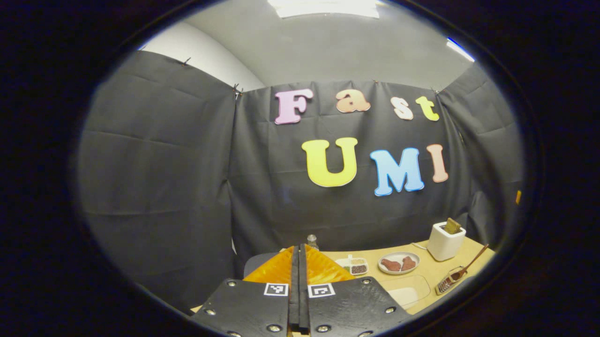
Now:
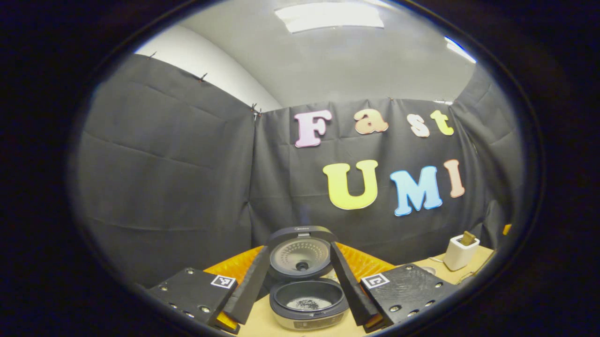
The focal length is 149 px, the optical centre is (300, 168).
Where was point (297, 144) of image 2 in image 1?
[277, 121]
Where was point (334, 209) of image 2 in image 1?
[313, 186]
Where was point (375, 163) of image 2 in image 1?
[355, 140]
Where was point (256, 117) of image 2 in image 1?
[237, 97]
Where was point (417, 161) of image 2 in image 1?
[399, 142]
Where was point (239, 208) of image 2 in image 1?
[219, 187]
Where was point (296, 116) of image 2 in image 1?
[277, 94]
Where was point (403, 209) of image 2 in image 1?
[383, 189]
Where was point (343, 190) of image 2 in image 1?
[322, 166]
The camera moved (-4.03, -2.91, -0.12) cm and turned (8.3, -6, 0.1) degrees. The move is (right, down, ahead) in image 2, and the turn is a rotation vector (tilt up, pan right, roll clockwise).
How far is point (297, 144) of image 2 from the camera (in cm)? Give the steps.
Same point in image 1: (277, 121)
Lens distortion: too large to triangulate
Depth: about 111.5 cm
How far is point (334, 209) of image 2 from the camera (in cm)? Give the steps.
Same point in image 1: (313, 186)
Lens distortion: too large to triangulate
Depth: about 85.5 cm
